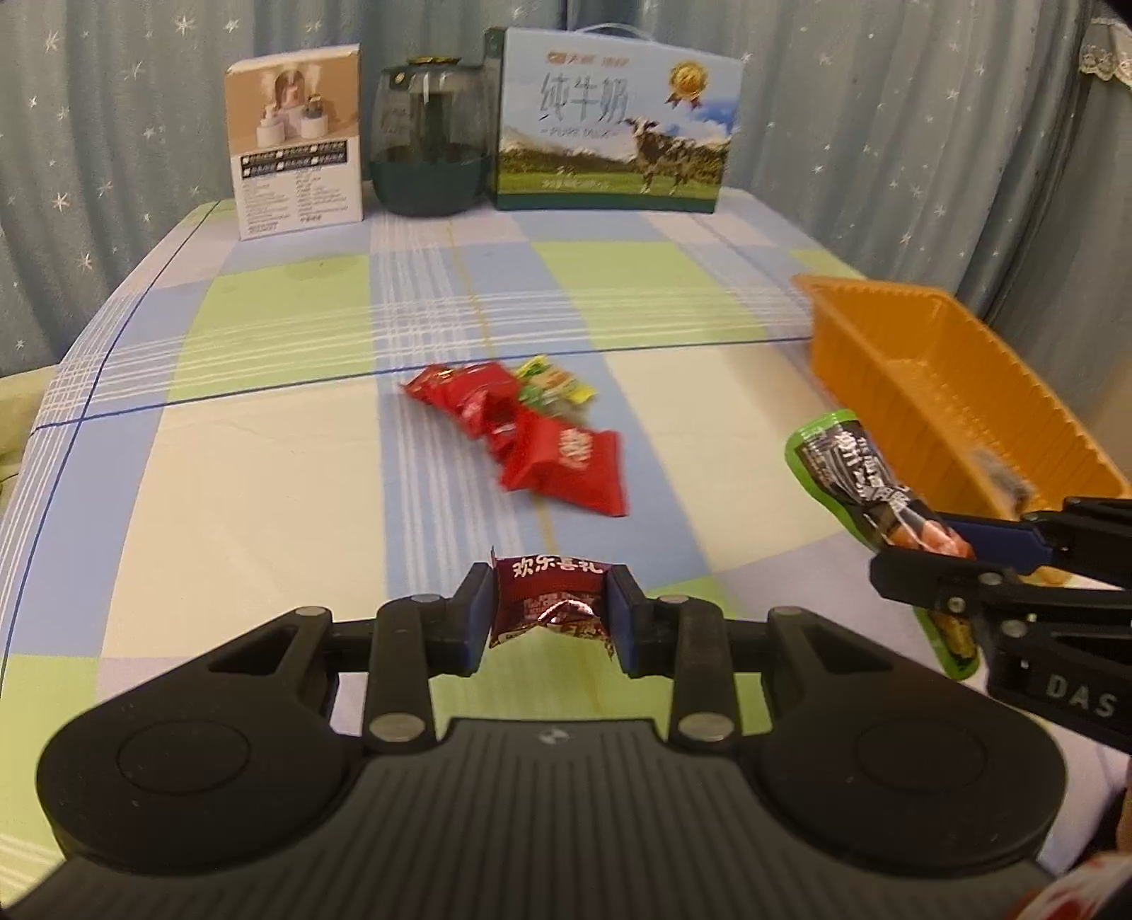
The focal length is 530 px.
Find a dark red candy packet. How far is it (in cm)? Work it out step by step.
Position in the image: (552, 599)
Endpoints: (550, 555), (550, 628)
Apparent span = 628 − 555 = 73 px
Physical span ≈ 2.1 cm
Distance = focal length × physical span ÷ apparent span = 530 × 2.1 ÷ 73 = 15.2 cm
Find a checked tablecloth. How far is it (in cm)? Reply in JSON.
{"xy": [284, 453], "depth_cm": 26.2}
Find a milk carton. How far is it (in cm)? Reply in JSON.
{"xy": [613, 121], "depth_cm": 48.1}
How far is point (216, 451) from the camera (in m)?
0.256
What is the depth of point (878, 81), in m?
0.685
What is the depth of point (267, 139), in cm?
38.9
